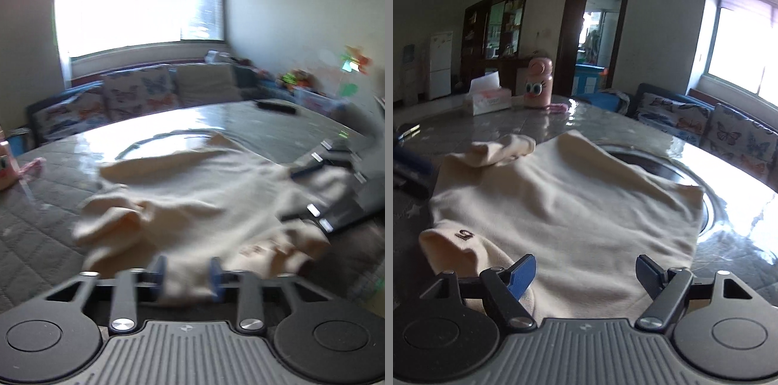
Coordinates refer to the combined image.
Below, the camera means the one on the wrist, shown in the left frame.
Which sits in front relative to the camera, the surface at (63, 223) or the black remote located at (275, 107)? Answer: It's the surface at (63, 223).
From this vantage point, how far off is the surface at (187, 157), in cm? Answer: I'd estimate 40.7 centimetres.
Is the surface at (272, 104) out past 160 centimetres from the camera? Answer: no
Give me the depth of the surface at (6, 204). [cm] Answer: Close to 33.7 centimetres.
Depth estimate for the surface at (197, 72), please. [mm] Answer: 1852 millimetres or so.
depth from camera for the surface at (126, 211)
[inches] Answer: Looks like 9.0 inches.
